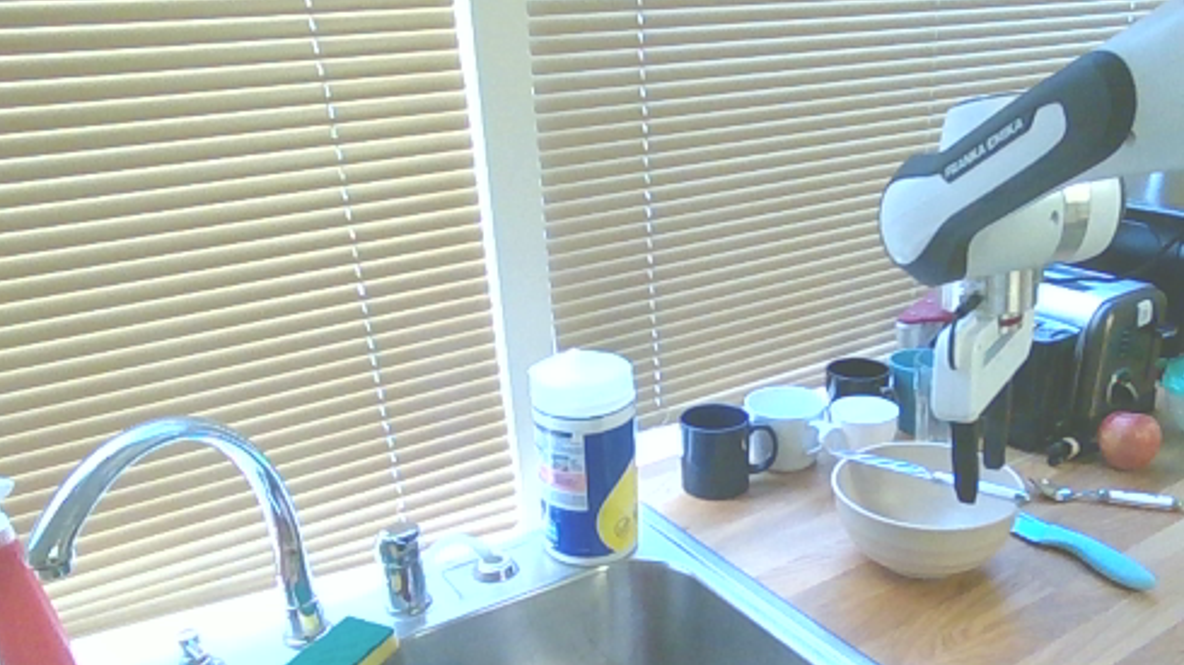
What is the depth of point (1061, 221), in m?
0.689
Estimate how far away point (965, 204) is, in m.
0.641
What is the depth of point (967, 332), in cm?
78.4
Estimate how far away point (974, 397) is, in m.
0.794
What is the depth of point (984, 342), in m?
0.798
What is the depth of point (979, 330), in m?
0.787
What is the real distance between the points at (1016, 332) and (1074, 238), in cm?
19.2
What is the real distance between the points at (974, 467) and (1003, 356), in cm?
10.3
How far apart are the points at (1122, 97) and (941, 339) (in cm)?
29.2
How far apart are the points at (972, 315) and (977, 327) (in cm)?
2.4
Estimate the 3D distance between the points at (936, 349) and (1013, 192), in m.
0.212
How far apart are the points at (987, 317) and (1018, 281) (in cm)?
3.8
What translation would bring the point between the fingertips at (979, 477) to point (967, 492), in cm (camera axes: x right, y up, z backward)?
-2.6, -1.1, 4.0
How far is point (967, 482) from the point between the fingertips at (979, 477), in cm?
5.3
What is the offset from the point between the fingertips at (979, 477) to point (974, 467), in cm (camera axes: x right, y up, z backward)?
-2.6, 1.2, 5.7
